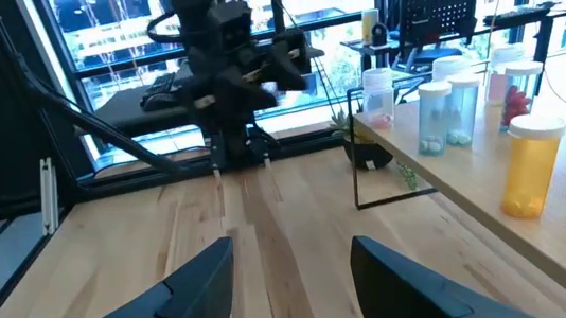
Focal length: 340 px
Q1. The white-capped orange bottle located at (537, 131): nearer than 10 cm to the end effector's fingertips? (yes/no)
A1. no

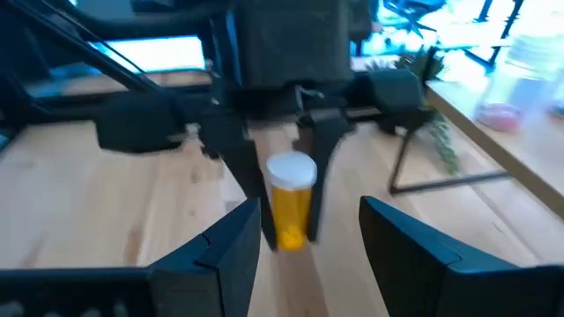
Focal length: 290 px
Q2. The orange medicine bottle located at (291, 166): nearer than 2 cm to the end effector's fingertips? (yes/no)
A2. no

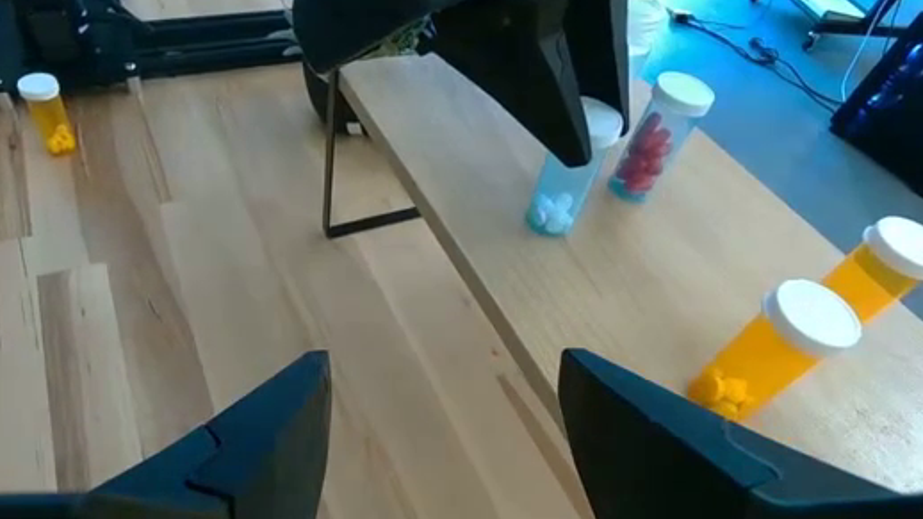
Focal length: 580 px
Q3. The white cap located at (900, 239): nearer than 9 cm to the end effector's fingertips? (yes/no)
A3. no

